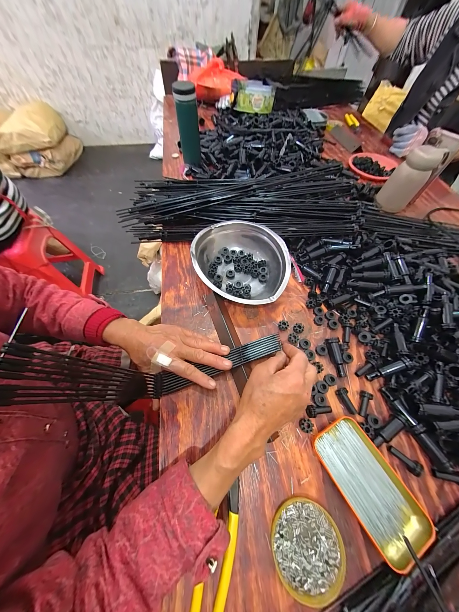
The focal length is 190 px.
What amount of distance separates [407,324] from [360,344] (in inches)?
3.60

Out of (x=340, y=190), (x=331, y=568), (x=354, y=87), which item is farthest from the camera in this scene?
(x=354, y=87)

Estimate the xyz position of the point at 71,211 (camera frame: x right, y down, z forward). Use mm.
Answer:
(-1443, -864, 1767)

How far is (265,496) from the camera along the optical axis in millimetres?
258

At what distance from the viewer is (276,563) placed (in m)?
0.23

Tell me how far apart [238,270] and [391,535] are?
0.45 meters

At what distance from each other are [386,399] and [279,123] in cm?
89.5

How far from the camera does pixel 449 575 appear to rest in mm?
224

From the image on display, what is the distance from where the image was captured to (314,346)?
1.179 feet

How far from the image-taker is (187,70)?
90.5 centimetres

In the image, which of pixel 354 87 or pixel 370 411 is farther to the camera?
pixel 354 87

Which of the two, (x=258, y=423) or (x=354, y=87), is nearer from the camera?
(x=258, y=423)

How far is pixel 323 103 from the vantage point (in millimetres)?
1047

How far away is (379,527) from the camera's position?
0.799 feet

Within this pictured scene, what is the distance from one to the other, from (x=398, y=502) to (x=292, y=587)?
0.549 feet

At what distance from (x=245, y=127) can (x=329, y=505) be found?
1023 mm

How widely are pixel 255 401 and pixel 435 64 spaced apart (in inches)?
58.53

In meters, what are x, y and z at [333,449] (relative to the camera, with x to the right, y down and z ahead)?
(0.151, 0.209, 0.283)

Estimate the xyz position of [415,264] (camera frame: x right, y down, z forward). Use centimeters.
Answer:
(40.0, -8.8, 41.5)

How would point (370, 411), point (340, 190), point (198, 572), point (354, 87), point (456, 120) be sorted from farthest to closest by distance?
point (354, 87)
point (456, 120)
point (340, 190)
point (370, 411)
point (198, 572)

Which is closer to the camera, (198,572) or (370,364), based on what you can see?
(198,572)

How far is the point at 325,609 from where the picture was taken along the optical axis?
0.21 m

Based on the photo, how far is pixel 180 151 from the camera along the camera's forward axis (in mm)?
715
